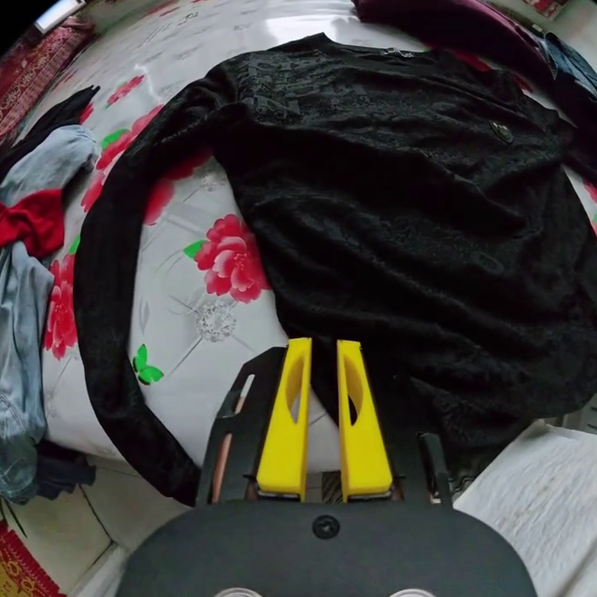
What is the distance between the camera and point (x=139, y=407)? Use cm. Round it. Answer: Looking through the camera, point (x=139, y=407) is about 18 cm away.
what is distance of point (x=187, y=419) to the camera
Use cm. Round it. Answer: Point (x=187, y=419) lies at roughly 19 cm from the camera.
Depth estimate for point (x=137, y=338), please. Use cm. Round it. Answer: The camera sees point (x=137, y=338) at a depth of 21 cm.
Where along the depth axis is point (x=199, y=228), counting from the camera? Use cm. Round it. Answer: Point (x=199, y=228) lies at roughly 22 cm from the camera.
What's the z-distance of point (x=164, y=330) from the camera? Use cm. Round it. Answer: The range from the camera to point (x=164, y=330) is 21 cm.
